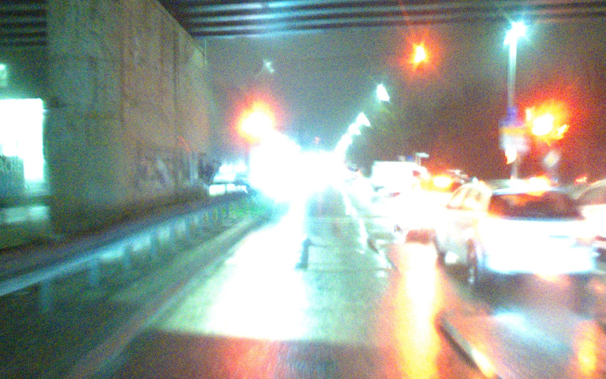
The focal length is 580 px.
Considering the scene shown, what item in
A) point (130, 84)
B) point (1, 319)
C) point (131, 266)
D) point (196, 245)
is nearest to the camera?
point (1, 319)

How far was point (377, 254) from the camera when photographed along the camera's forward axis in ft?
35.4

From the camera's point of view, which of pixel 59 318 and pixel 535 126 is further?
pixel 535 126

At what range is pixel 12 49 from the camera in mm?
17922

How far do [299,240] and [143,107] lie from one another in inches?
171

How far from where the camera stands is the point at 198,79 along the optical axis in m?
16.1

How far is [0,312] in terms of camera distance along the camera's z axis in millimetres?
5757

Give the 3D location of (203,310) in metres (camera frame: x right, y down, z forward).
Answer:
(-1.12, 1.30, 6.62)

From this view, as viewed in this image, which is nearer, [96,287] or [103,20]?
[96,287]

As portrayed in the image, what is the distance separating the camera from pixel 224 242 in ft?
37.4

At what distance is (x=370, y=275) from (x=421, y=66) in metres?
16.0

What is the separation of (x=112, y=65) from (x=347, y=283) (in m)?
5.01

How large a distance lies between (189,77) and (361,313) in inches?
391

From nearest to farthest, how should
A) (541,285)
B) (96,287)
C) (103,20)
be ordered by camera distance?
(96,287), (541,285), (103,20)

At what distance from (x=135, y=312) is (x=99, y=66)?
4.76 metres

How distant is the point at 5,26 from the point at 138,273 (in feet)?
35.4

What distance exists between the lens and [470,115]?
40436mm

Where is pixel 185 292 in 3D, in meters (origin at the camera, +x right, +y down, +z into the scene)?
(-1.51, 1.26, 7.54)

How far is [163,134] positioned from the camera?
1220 cm

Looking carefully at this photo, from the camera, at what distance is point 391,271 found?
923 cm

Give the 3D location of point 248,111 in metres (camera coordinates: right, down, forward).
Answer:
(-2.19, -2.97, 23.43)

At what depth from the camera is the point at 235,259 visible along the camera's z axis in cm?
1017
